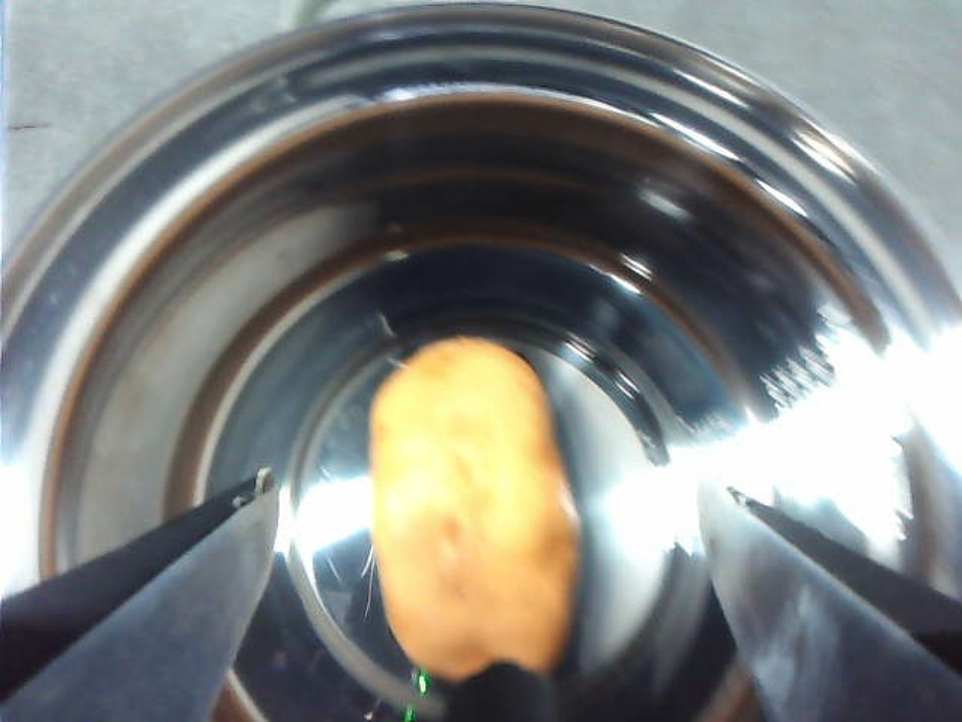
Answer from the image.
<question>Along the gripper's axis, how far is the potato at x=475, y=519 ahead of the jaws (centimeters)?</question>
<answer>3.3cm</answer>
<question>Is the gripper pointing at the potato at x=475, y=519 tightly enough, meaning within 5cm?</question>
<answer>yes</answer>
